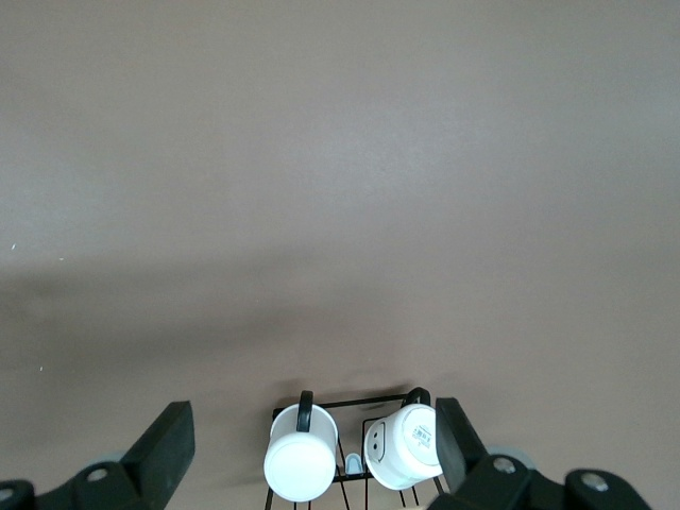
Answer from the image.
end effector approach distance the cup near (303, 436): 306 millimeters
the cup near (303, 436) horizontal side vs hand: left
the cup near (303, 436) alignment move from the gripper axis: left 33 millimeters / down 191 millimeters
